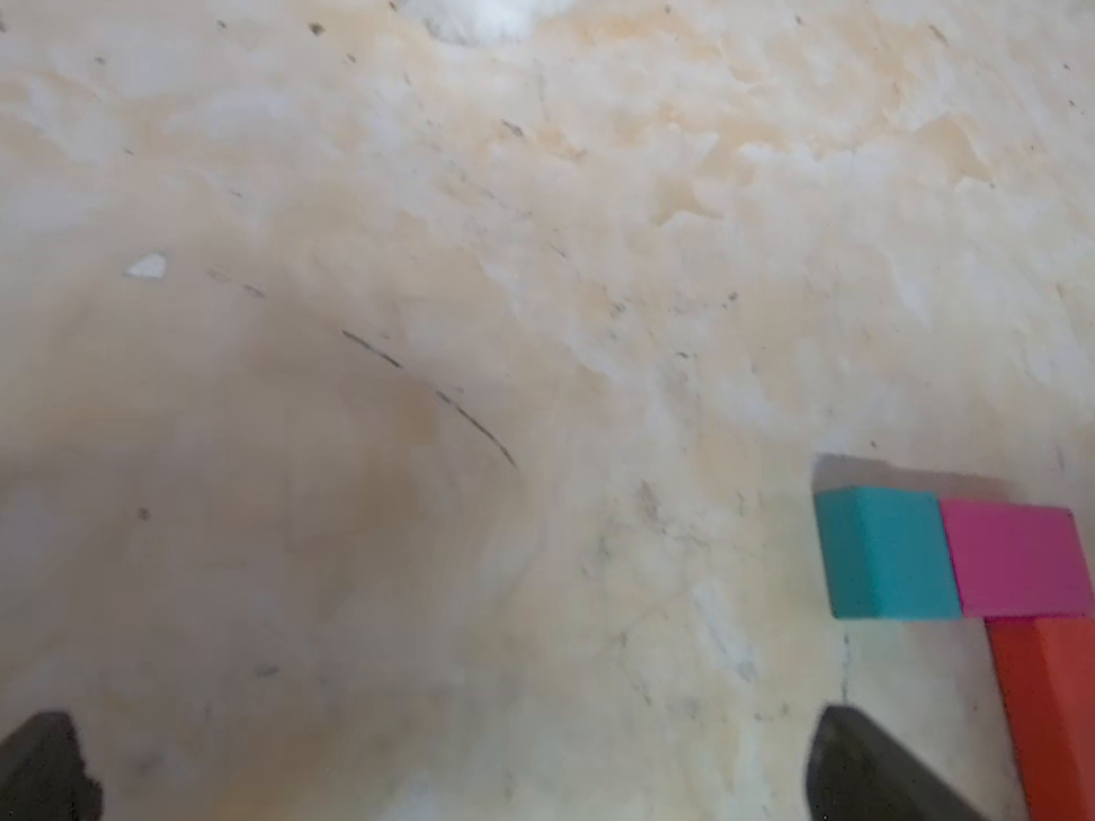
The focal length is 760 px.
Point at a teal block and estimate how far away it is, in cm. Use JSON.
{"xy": [882, 532], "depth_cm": 19.0}
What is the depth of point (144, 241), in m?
0.152
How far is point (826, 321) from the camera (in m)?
0.229
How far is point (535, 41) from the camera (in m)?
0.215
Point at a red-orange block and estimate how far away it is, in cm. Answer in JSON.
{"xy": [1093, 818], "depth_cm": 18.9}
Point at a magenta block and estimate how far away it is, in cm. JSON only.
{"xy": [1009, 545], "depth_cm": 20.8}
